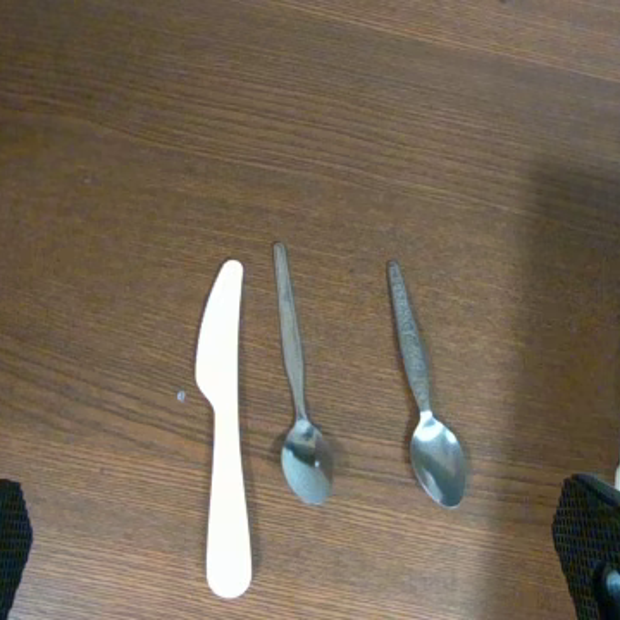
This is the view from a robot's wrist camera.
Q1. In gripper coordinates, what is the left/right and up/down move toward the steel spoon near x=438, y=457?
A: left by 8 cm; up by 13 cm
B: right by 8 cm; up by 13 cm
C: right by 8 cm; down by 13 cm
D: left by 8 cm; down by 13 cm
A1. C

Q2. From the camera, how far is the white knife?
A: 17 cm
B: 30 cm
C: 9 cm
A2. B

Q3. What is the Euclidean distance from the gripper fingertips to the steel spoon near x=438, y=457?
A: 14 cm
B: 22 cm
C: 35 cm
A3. B

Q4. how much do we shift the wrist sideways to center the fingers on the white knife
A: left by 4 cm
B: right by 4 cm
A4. A

